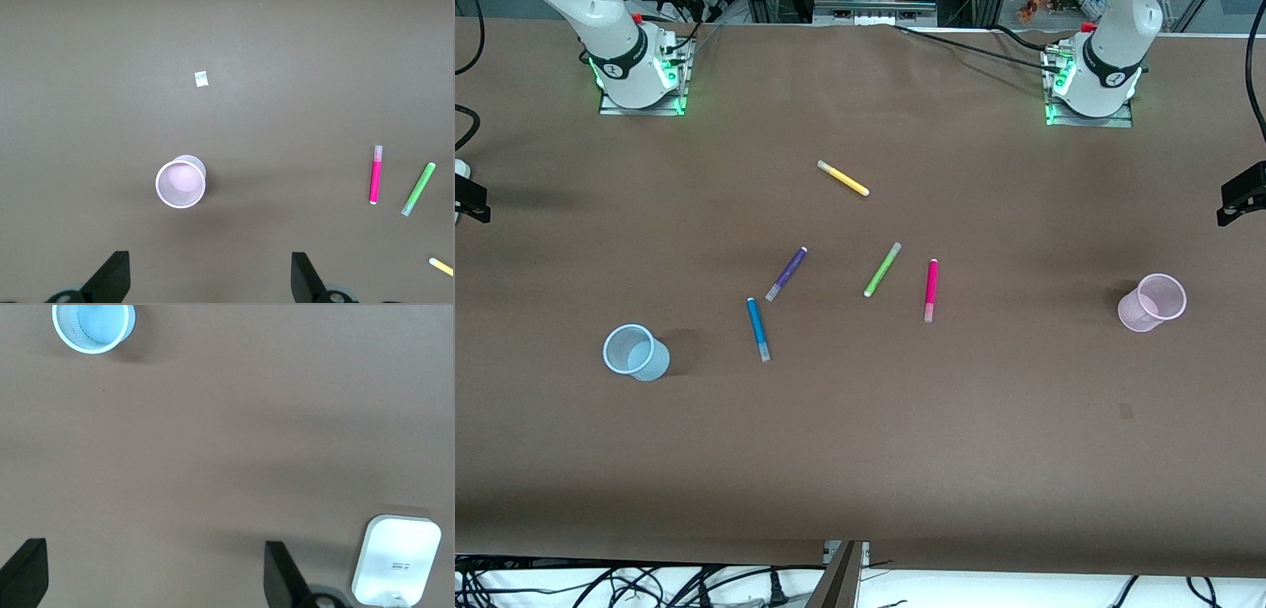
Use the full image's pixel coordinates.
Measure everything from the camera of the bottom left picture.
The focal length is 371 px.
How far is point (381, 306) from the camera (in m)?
0.526
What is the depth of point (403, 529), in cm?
59.9
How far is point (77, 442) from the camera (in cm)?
57.0
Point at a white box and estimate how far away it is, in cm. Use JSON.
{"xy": [398, 561], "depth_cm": 61.4}
